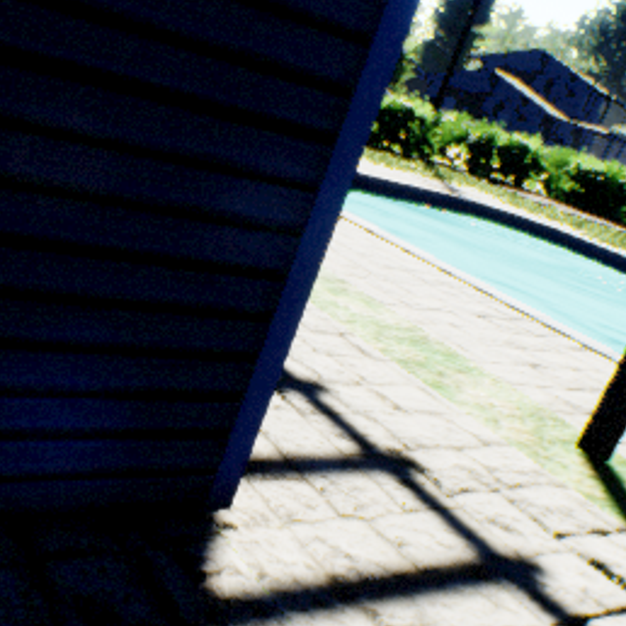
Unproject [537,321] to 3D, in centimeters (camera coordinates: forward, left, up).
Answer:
(887, -230, -8)

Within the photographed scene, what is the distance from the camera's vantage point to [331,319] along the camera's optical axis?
6.27 m

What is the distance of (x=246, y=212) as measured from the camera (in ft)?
8.50

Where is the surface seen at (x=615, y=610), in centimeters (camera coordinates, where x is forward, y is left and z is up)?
(363, -125, -127)

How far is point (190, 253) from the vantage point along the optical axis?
8.29 ft

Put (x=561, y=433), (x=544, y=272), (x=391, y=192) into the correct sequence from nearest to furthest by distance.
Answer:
1. (x=561, y=433)
2. (x=391, y=192)
3. (x=544, y=272)

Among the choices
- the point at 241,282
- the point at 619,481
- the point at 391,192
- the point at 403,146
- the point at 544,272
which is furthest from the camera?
the point at 403,146

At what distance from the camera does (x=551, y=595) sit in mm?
3535

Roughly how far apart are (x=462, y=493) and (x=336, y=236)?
5881mm

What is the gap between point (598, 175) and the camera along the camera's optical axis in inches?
1241

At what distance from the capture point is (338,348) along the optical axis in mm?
5647

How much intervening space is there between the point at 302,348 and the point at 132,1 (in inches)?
138

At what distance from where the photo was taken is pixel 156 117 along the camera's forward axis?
224cm

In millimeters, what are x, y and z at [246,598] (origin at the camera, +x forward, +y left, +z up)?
(2705, 247, -986)

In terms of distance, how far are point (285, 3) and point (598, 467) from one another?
12.9 ft

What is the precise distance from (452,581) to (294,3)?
2326 mm

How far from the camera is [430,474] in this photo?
4.23 m

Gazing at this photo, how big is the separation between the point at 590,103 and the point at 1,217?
84893 mm

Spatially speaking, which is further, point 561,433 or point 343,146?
point 561,433

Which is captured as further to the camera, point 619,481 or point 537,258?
point 537,258

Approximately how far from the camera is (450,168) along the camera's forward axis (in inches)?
1133

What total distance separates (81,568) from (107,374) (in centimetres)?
65

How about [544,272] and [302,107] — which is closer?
[302,107]
